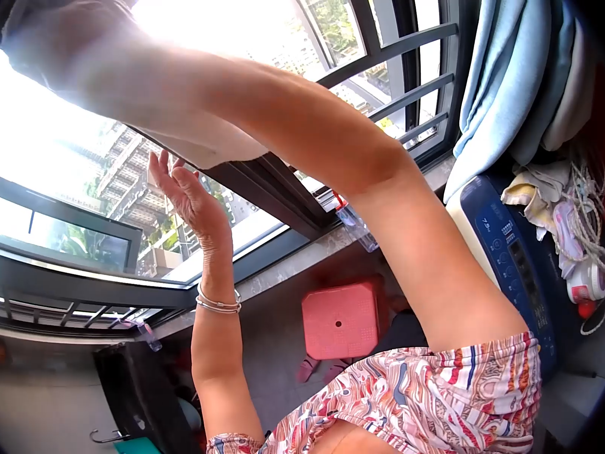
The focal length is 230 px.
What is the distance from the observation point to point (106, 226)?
2.712ft

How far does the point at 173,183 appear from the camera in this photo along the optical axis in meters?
0.242

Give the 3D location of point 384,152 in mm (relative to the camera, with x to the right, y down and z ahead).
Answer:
(59, -53, 154)

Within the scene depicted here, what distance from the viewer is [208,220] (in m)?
0.254

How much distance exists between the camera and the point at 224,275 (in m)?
0.278

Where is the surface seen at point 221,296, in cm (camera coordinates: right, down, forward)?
(-10.0, 8.8, 27.2)

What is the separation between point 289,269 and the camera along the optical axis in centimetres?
73.3

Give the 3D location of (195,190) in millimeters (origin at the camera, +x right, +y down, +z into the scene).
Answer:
(-119, -41, 241)

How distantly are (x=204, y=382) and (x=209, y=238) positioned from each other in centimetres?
19.3

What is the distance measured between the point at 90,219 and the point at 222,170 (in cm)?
103.5

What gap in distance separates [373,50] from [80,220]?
1345mm

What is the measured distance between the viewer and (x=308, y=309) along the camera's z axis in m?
0.844

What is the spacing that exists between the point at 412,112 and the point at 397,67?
0.608 feet

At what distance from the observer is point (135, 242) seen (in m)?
0.943

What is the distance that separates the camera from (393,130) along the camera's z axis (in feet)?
2.178

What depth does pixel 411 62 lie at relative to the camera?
38.3 cm
